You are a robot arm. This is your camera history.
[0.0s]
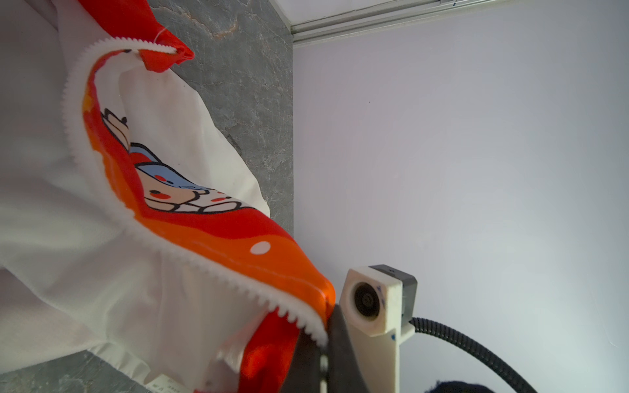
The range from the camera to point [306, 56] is 595 mm.
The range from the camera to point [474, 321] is 524 mm.
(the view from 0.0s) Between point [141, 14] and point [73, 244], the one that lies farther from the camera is point [141, 14].
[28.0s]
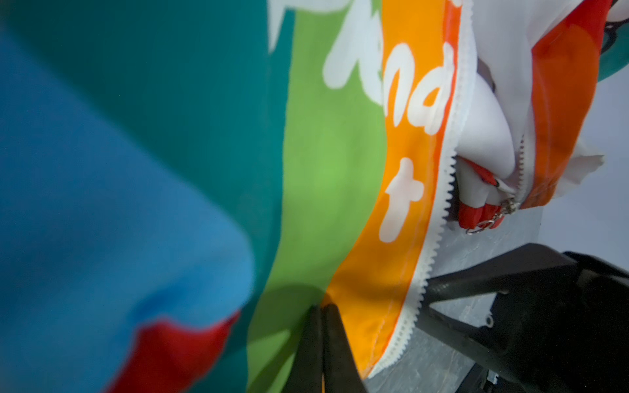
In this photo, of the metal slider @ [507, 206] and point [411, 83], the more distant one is the metal slider @ [507, 206].
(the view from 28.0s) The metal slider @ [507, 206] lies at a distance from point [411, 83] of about 142 mm.
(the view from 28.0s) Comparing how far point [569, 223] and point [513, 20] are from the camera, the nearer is point [513, 20].
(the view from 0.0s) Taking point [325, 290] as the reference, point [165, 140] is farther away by 147 mm.
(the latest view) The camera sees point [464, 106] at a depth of 93 mm.
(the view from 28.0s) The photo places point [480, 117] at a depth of 111 mm.
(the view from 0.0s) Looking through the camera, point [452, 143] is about 512 mm away.
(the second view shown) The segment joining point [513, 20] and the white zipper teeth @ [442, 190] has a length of 94 mm.
